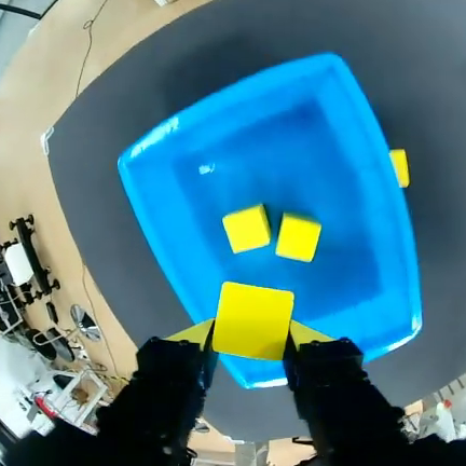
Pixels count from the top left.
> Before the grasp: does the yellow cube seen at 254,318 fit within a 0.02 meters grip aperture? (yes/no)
no
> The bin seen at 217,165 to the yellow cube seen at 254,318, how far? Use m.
roughly 0.147 meters
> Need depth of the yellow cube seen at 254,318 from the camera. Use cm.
It's about 9.4 centimeters away.
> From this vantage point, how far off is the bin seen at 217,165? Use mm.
197 millimeters, roughly.
